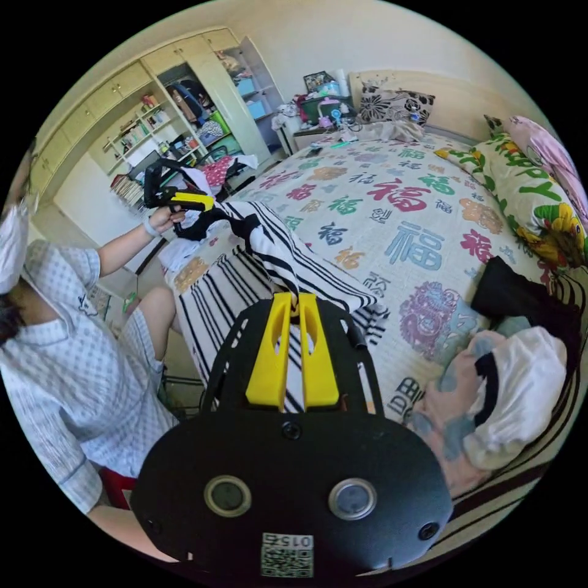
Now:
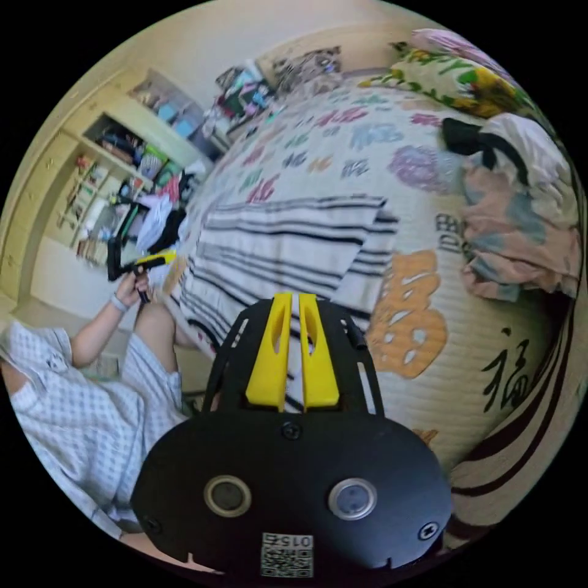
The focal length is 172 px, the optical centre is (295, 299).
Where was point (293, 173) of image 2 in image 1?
[323, 249]
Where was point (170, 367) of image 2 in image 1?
[159, 351]
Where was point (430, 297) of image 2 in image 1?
hidden
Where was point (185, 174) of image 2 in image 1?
[237, 162]
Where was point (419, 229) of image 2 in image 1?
[381, 382]
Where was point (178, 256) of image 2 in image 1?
[198, 256]
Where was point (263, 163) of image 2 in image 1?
[306, 210]
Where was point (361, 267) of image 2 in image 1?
hidden
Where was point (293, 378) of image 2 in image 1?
hidden
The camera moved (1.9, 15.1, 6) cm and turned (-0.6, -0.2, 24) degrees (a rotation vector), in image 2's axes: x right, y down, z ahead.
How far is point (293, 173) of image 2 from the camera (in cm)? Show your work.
Same point in image 1: (323, 249)
Lens distortion: too large to triangulate
Estimated depth ≈ 33.5 cm
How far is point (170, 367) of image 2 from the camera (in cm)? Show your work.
Same point in image 1: (159, 351)
Lens distortion: too large to triangulate
Estimated depth ≈ 39.2 cm
